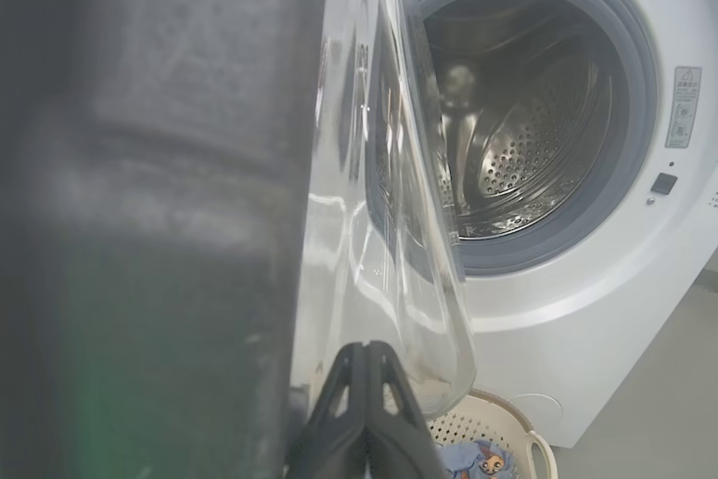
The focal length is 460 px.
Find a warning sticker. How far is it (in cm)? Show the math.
Pixel: (685, 94)
Endpoints: (678, 147), (689, 66)
Apparent size = sqrt((689 - 678)^2 + (147 - 66)^2) = 82 px
Actual size ≈ 7.9 cm
Distance from the camera = focal length * actual size / apparent size = 460 * 7.9 / 82 = 44.3 cm
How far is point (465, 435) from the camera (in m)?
0.657
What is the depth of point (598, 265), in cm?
55.8
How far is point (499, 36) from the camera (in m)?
0.441
